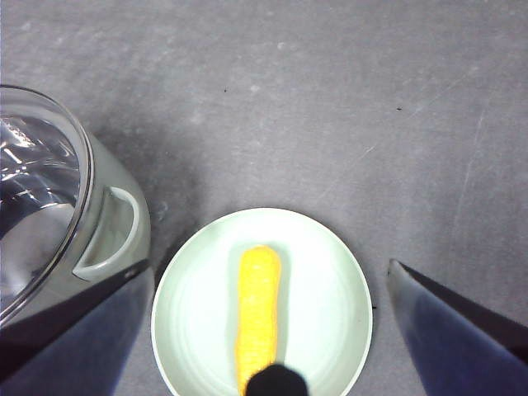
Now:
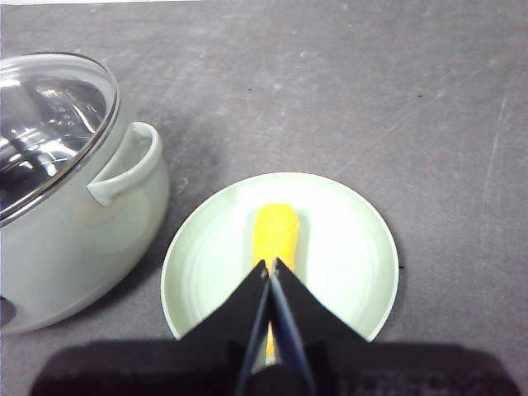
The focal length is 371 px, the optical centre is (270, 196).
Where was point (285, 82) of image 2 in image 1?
[262, 82]
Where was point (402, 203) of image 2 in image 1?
[377, 237]
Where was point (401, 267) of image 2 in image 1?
[374, 309]
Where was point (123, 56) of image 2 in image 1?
[81, 36]
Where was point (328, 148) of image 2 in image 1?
[308, 171]
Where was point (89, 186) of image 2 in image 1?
[75, 272]
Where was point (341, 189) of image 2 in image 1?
[321, 229]
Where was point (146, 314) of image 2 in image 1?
[139, 355]
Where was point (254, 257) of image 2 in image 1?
[240, 309]
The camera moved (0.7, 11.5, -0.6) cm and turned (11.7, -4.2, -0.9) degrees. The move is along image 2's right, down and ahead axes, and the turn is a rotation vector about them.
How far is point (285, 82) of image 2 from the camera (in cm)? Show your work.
In image 1: (262, 82)
Lens distortion: small
Corrected for the turn = (262, 82) rotated by (-11.7, 4.2, 0.9) degrees = (290, 161)
Parallax in y = 161 - 82 = 79 px
Pixels from centre = 161 - 196 = -35 px
Depth = (focal length * move down - pixels from centre * move ahead) / parallax = (371 * 11.5 - (-35) * (-0.6)) / 79 = (4266.5 - 21) / 79 = 4245.5 / 79 = 53.7 cm
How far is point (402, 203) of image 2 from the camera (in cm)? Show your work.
In image 1: (377, 237)
Lens distortion: small
Corrected for the turn = (377, 237) rotated by (-11.7, 4.2, 0.9) degrees = (412, 321)
Parallax in y = 321 - 203 = 118 px
Pixels from centre = 321 - 196 = 125 px
Depth = (focal length * move down - pixels from centre * move ahead) / parallax = (371 * 11.5 - 125 * (-0.6)) / 118 = (4266.5 - (-75)) / 118 = 4341.5 / 118 = 36.8 cm
